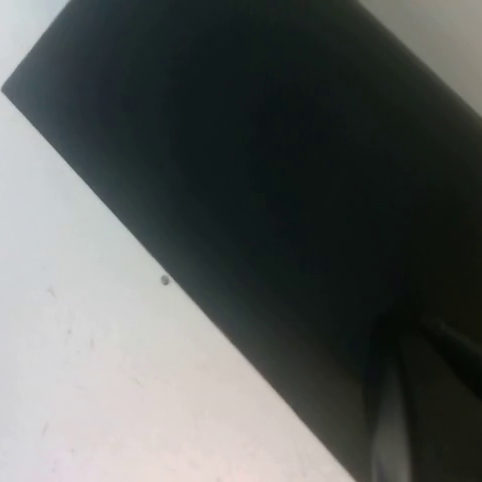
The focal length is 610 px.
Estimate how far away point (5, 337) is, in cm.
24.4
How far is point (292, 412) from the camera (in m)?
0.19
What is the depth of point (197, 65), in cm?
17.7
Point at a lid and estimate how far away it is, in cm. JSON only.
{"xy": [267, 180], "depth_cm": 17.1}
